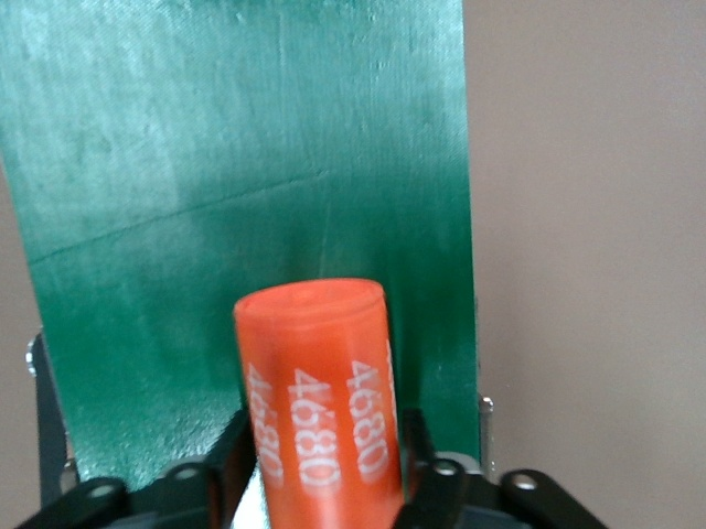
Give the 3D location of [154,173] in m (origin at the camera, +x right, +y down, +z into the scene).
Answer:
(-0.065, -0.031, 0.137)

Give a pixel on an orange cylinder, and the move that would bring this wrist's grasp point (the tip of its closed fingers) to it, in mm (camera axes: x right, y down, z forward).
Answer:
(313, 386), offset (-1, -32, -52)

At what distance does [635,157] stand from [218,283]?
226 millimetres

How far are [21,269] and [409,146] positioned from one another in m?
0.19

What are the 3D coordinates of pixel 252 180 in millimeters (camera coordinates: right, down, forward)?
(-34, -29, 140)

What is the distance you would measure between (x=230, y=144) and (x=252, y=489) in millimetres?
124

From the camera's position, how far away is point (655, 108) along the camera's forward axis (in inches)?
8.92

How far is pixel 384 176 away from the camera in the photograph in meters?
0.14

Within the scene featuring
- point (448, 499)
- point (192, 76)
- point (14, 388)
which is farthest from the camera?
point (14, 388)

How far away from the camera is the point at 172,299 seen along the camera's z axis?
0.473 feet

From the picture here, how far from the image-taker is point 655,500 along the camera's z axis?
0.895 ft

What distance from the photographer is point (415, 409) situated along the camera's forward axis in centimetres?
15.8

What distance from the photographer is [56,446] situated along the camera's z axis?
0.17 m

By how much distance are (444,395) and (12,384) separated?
0.21 metres

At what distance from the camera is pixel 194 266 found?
144mm

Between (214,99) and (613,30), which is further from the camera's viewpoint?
(613,30)

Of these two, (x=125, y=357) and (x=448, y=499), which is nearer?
(x=448, y=499)

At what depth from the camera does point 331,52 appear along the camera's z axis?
13.4 centimetres
